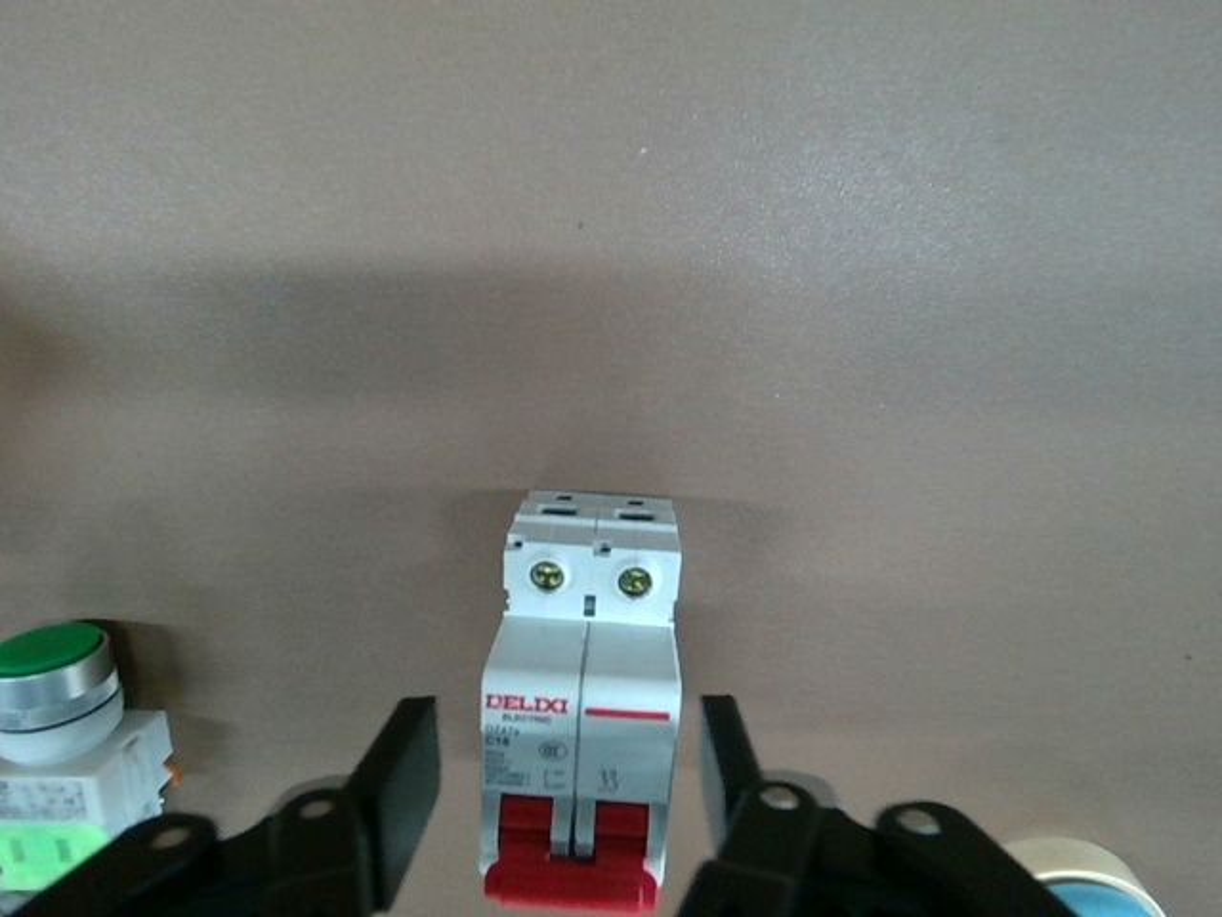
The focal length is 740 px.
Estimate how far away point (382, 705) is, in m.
0.210
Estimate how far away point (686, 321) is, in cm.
18.1
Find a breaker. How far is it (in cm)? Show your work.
Position in the image: (583, 698)
Endpoints: (481, 697), (680, 706)
Apparent span = √((680 − 481)² + (706 − 697)²) = 199 px
Real span ≈ 3.7 cm
Distance from the camera = focal length × real span ÷ apparent span = 740 × 3.7 ÷ 199 = 13.8 cm
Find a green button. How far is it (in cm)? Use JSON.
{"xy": [58, 694], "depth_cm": 18.6}
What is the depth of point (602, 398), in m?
0.186
